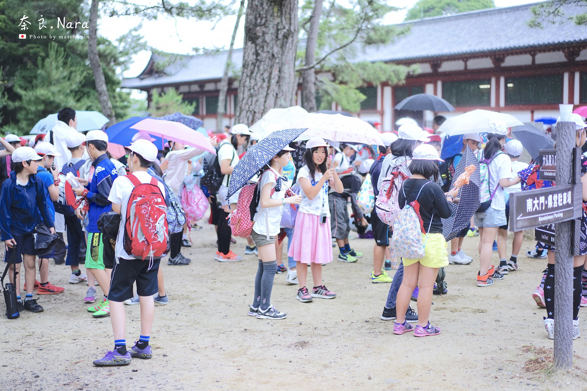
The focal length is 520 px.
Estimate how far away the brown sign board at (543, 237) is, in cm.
343.0
